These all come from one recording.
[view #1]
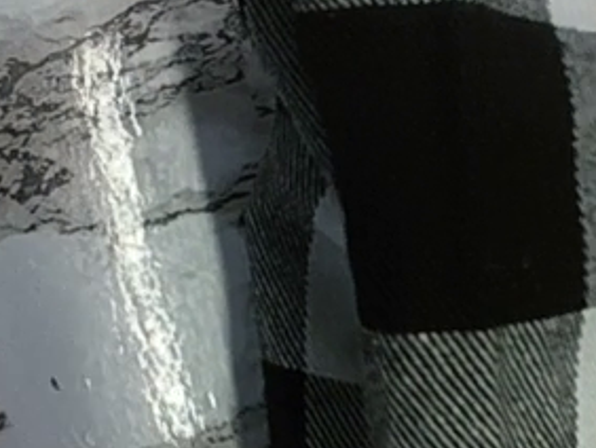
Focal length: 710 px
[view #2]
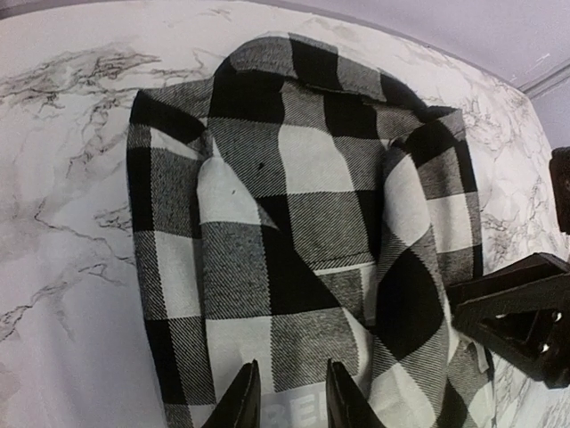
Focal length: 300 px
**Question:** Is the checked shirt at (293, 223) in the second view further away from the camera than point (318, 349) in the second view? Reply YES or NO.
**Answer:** YES

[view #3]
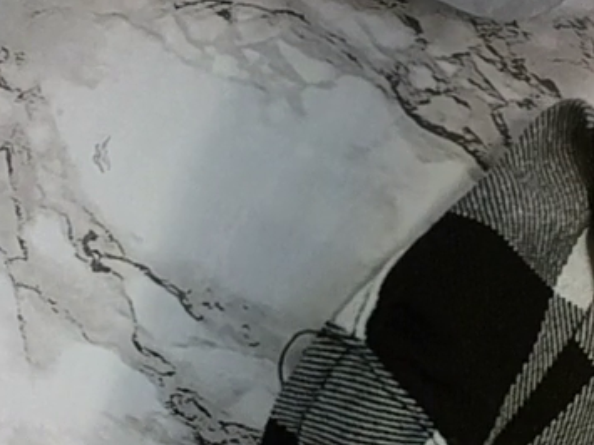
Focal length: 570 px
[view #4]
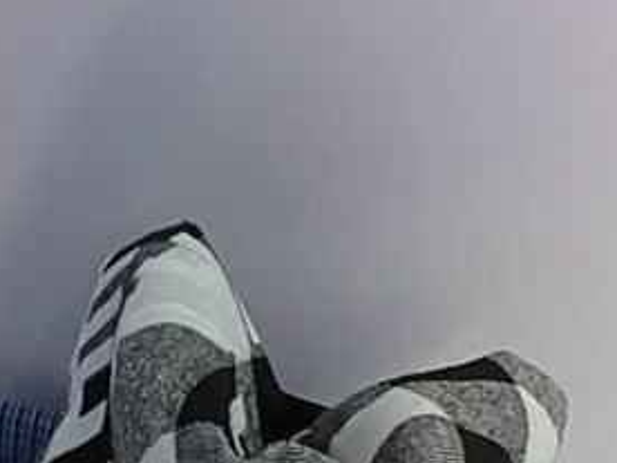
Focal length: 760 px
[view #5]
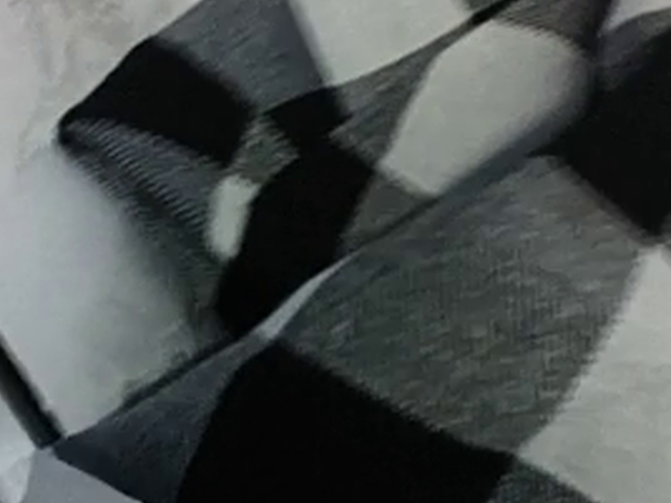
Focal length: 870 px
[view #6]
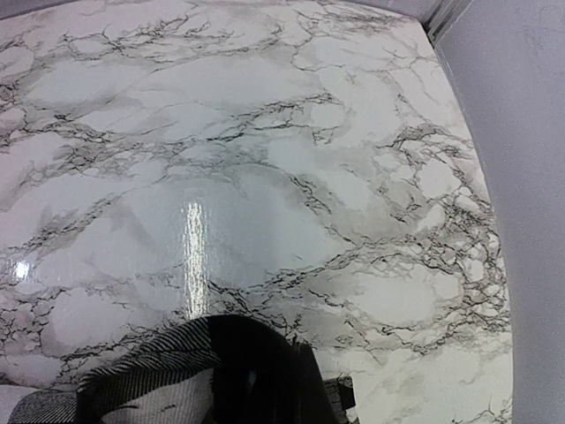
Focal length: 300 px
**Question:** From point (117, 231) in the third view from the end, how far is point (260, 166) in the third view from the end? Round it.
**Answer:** 7 cm

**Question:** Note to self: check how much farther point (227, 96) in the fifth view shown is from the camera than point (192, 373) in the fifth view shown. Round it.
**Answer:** 3 cm

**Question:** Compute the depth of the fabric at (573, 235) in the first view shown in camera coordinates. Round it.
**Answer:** 9 cm

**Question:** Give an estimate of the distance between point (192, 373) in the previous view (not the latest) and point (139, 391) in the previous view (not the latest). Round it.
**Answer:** 4 cm

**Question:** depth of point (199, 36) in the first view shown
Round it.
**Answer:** 13 cm

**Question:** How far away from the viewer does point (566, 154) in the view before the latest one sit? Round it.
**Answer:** 11 cm

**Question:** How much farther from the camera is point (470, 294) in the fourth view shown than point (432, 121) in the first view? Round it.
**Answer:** 24 cm

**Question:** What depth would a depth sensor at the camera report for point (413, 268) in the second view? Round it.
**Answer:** 13 cm

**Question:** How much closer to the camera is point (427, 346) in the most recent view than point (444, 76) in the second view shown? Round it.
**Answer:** 7 cm

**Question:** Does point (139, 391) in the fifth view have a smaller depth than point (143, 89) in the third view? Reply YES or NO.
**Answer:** NO

